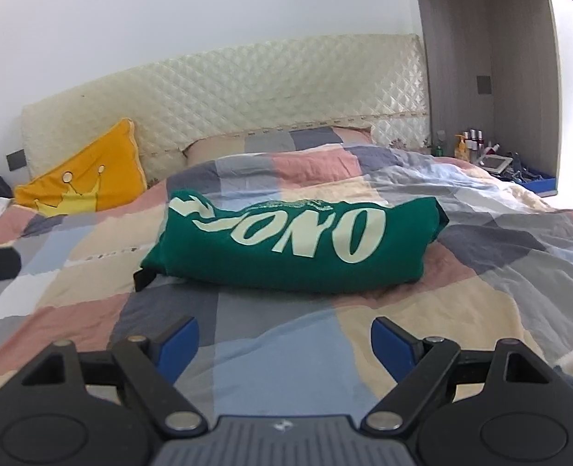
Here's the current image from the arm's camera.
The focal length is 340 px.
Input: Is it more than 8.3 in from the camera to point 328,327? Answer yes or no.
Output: yes
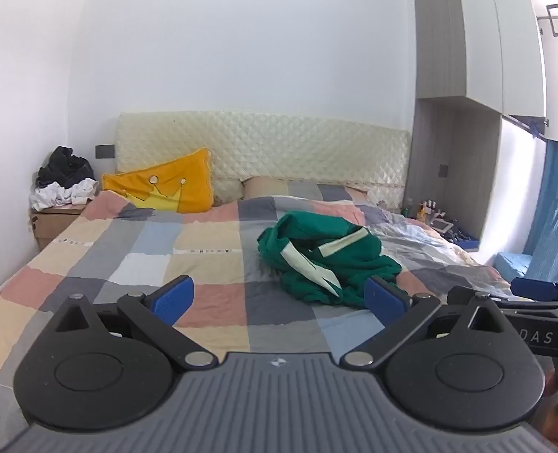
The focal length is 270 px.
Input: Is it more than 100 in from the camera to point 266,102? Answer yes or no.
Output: no
